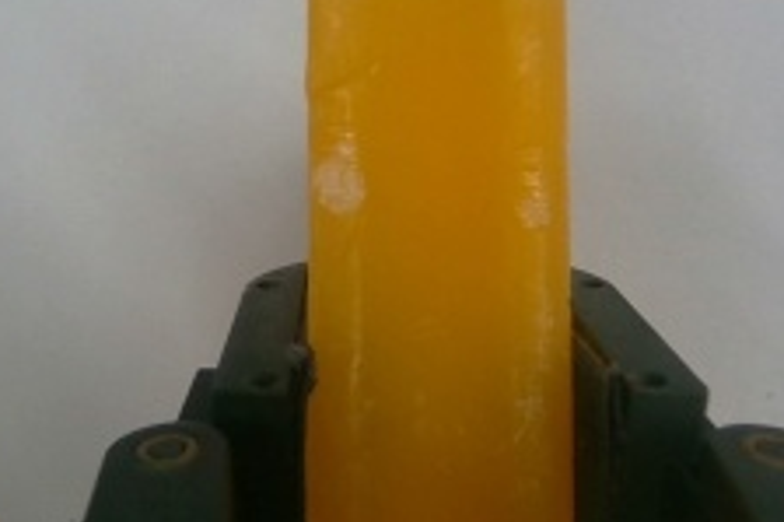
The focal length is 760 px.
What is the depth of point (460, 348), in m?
0.082
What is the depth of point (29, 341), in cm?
17.3
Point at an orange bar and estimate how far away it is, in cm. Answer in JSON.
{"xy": [439, 310], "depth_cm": 8.2}
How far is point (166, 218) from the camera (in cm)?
17.5
